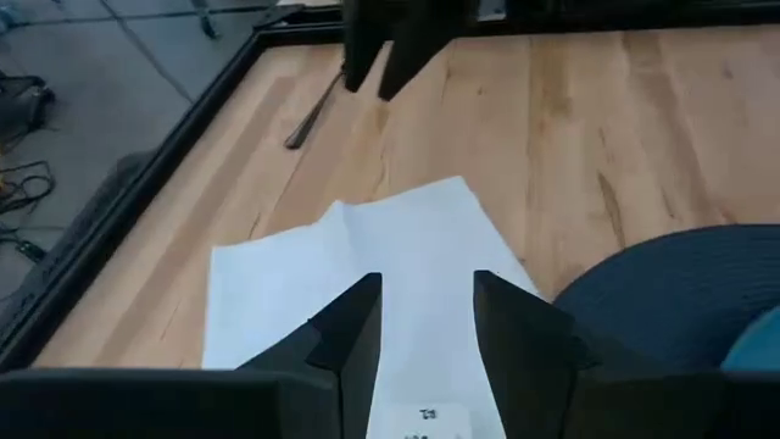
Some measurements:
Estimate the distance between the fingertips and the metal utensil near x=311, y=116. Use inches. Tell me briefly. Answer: 14.8 inches, roughly.
